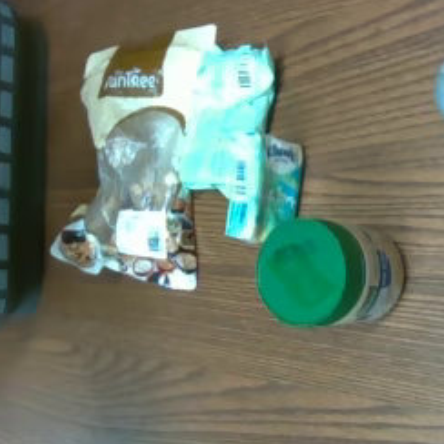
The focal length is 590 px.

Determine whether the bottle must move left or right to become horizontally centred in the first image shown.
left

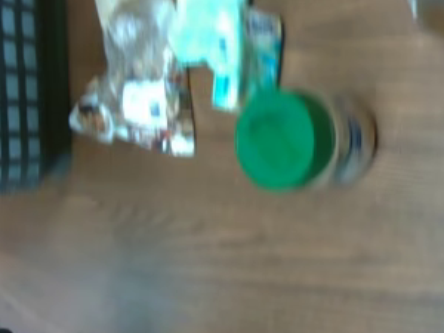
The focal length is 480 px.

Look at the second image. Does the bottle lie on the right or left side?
right

